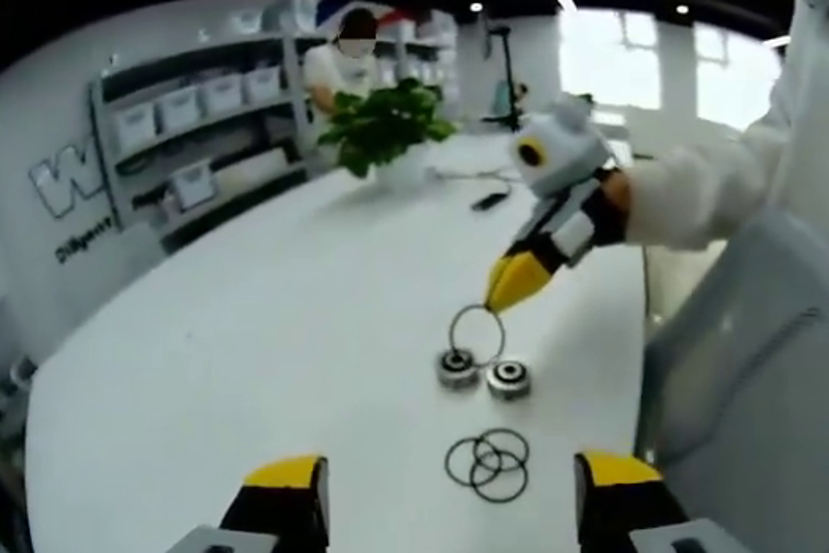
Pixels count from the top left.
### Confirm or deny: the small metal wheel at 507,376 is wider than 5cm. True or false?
False.

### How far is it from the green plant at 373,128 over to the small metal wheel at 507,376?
Approximately 695mm.

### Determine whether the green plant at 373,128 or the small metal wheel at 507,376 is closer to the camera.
The small metal wheel.

